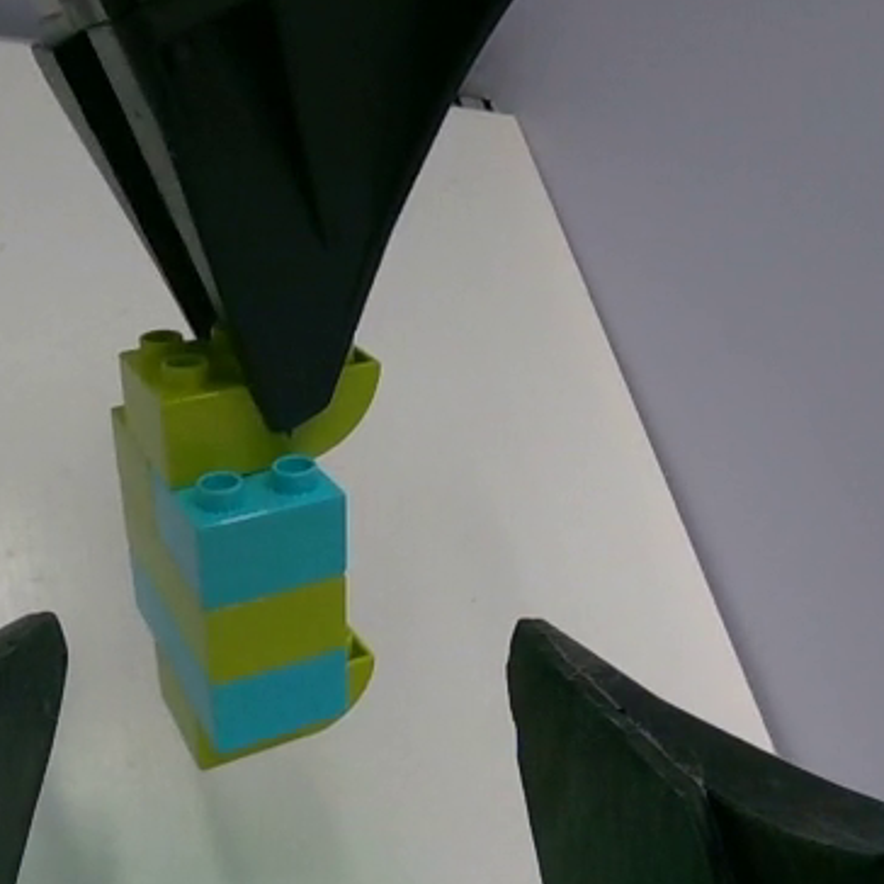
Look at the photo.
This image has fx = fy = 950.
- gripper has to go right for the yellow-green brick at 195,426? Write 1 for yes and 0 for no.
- 0
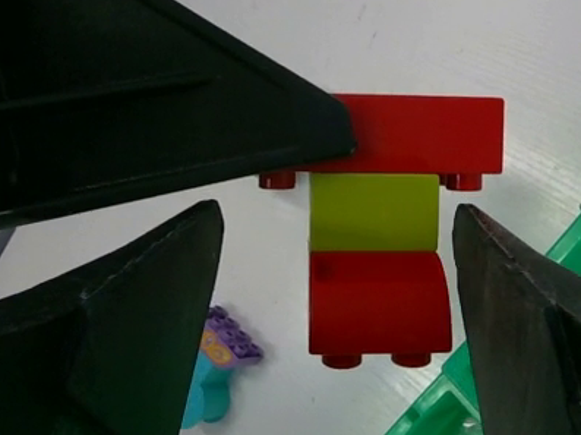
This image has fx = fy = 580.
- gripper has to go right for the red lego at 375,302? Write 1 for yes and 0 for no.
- 1
